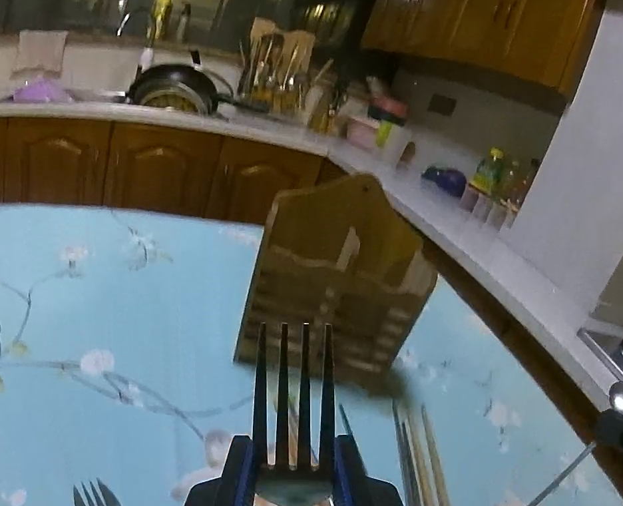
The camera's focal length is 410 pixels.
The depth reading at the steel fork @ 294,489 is 0.103 m.
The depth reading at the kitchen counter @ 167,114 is 1.194 m.
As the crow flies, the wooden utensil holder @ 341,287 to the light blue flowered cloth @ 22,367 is 0.295 m.
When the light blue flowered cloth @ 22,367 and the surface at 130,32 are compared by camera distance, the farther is the surface at 130,32.
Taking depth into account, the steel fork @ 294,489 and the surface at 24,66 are 1.963 m apart.
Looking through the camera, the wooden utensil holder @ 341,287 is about 0.354 m away.
